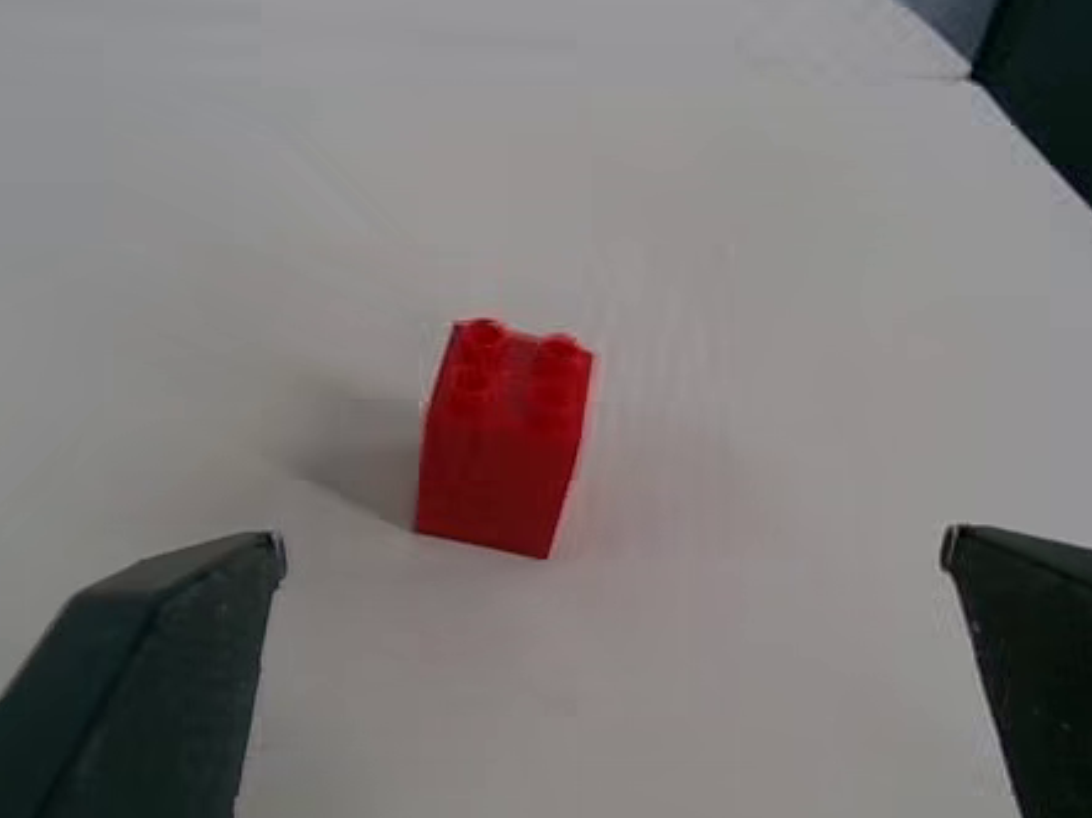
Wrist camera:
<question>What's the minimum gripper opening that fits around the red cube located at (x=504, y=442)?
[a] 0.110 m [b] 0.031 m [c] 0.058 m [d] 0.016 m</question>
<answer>[b]</answer>
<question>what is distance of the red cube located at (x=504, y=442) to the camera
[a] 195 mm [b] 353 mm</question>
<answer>[a]</answer>
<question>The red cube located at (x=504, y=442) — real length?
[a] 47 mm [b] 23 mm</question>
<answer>[a]</answer>
